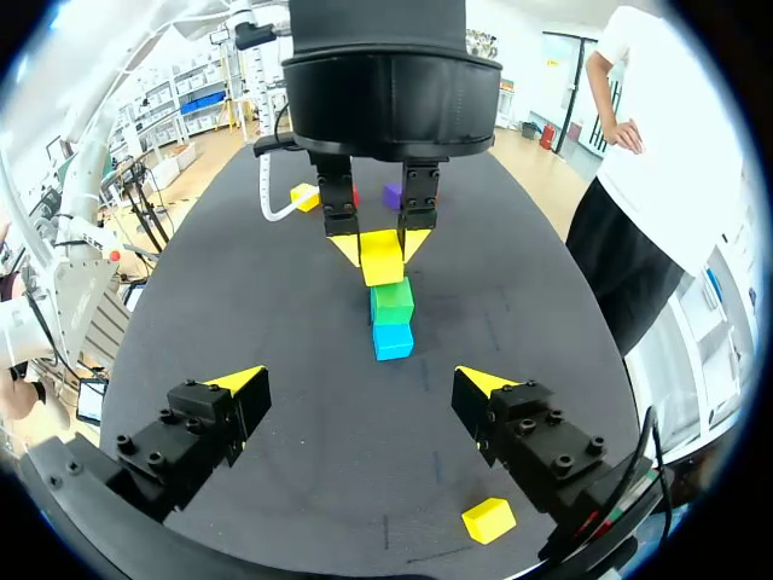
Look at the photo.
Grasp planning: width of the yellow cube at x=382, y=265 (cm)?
3.2
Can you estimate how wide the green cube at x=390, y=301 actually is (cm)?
3.3
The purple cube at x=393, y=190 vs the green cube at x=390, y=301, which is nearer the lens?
green cube
